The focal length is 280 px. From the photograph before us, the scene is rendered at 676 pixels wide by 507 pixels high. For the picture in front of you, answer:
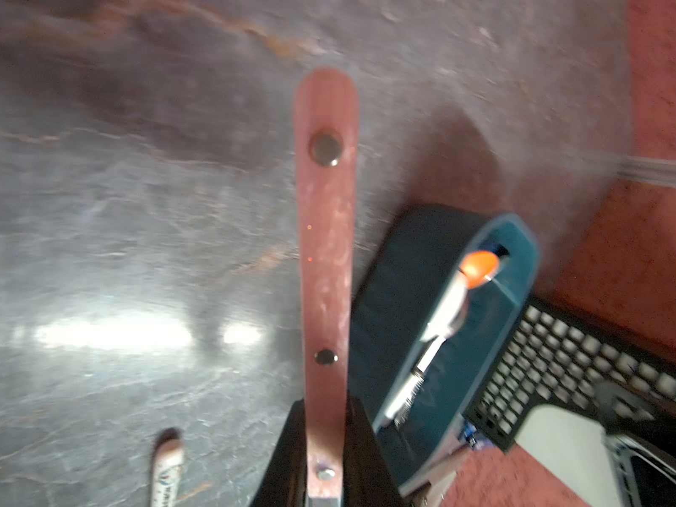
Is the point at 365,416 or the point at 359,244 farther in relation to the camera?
the point at 359,244

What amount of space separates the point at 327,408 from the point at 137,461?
0.519ft

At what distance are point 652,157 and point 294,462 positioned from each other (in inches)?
34.33

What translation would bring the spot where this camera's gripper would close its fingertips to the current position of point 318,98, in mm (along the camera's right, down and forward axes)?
(0, -75, -47)

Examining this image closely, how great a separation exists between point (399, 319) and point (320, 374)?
119 mm

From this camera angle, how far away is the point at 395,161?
199 millimetres

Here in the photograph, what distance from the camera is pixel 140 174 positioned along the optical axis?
11.2 cm

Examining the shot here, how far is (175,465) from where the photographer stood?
0.164 meters

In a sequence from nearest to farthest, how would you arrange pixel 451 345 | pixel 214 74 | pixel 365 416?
pixel 365 416 → pixel 214 74 → pixel 451 345

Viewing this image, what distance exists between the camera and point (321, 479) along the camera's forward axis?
8.4cm

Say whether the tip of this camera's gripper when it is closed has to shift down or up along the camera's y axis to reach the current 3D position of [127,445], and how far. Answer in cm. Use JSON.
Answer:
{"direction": "down", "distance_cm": 4.9}

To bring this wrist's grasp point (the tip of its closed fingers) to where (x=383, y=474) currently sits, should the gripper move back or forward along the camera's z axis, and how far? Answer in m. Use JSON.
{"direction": "back", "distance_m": 0.031}

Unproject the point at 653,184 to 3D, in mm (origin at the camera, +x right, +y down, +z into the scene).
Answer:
(651, -134, 614)

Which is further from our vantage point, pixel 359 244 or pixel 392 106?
pixel 359 244

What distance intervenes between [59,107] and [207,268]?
0.079m

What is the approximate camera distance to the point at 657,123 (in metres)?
0.502

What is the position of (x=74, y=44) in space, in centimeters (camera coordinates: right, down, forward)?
(-8.5, -6.3, 8.8)

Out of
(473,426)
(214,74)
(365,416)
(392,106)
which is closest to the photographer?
(365,416)

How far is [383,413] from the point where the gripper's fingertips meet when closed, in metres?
0.098

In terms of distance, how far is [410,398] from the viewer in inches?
12.00

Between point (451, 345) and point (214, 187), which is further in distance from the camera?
point (451, 345)

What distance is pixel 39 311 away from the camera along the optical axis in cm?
10.8

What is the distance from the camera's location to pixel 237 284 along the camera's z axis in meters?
0.157

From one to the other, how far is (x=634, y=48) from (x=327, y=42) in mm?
490

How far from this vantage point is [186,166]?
12.1 centimetres

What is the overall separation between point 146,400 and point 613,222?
0.871 meters

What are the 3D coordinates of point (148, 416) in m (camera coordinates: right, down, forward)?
(-0.105, 0.084, 0.154)
